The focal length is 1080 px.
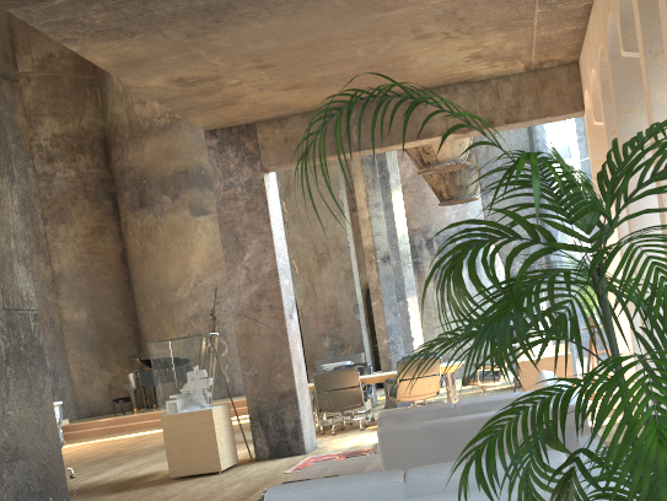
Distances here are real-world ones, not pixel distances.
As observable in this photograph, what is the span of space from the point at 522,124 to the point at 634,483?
412 inches

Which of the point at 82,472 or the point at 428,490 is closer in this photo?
the point at 428,490

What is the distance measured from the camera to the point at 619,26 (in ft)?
27.5

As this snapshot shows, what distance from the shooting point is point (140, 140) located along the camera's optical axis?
89.7 ft

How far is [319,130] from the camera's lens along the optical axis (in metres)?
2.76

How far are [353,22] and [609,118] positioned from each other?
258cm

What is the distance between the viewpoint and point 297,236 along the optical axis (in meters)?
19.7

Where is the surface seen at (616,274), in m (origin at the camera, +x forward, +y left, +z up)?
(2.43, -0.63, -0.05)

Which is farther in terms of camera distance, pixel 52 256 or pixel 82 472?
pixel 52 256

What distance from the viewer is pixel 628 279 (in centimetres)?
241

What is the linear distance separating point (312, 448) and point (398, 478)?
9.18 m

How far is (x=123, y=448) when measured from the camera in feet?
60.2

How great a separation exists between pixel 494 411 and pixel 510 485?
4.21 m

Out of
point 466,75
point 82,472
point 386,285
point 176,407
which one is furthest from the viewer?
point 176,407

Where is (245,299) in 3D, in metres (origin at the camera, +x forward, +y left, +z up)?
(12.63, 1.03, -0.57)

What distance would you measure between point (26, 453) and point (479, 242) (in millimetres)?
3503

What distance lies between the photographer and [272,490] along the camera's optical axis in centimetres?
385

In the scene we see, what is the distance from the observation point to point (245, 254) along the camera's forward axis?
12.7 metres

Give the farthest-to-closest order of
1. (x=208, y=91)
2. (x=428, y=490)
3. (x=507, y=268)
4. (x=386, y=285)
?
(x=386, y=285) > (x=208, y=91) > (x=428, y=490) > (x=507, y=268)

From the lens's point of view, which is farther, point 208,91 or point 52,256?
point 52,256

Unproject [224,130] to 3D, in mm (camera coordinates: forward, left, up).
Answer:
(12791, 1250, 1340)

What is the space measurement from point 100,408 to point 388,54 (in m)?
18.9

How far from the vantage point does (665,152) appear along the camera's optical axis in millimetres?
2583
